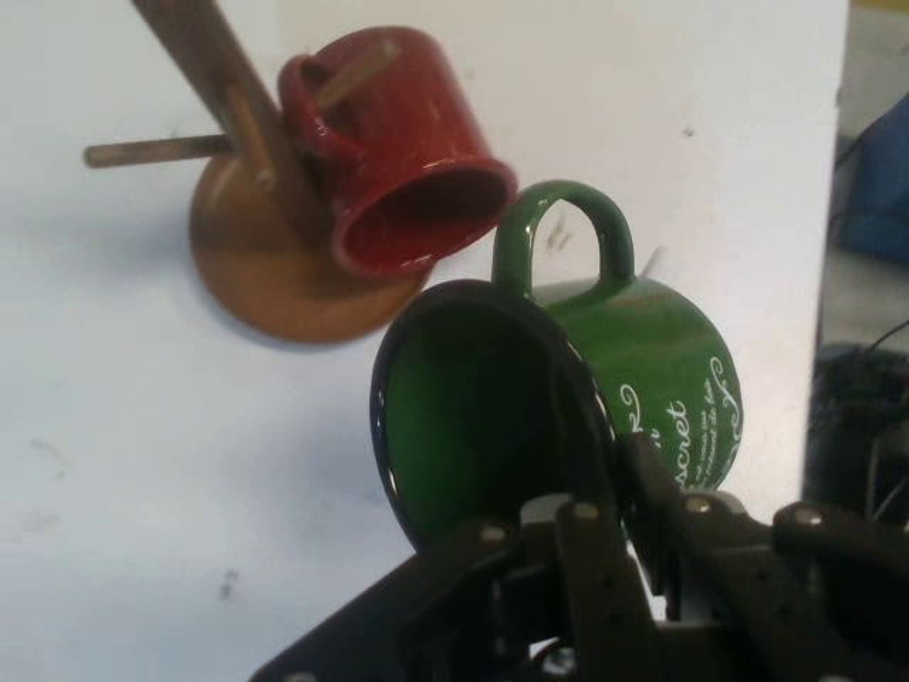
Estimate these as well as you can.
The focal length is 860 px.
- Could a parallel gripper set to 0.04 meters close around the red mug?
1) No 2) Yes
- 1)
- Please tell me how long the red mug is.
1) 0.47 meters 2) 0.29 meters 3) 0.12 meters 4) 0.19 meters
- 3)
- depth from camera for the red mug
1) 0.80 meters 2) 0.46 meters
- 2)
